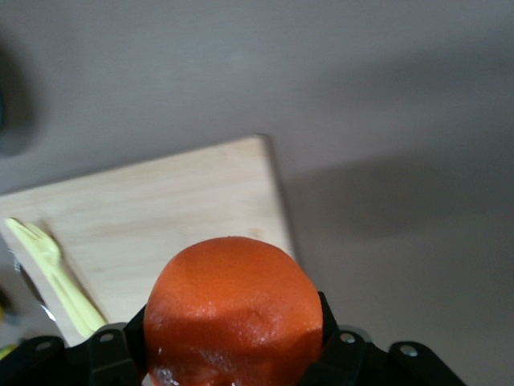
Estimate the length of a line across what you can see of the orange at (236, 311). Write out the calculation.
Physical size ≈ 7.0 cm
Edges: (145, 311), (321, 311)
Apparent size = 321 − 145 = 176 px
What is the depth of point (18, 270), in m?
0.394
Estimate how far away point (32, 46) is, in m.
0.280
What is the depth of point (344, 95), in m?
0.247
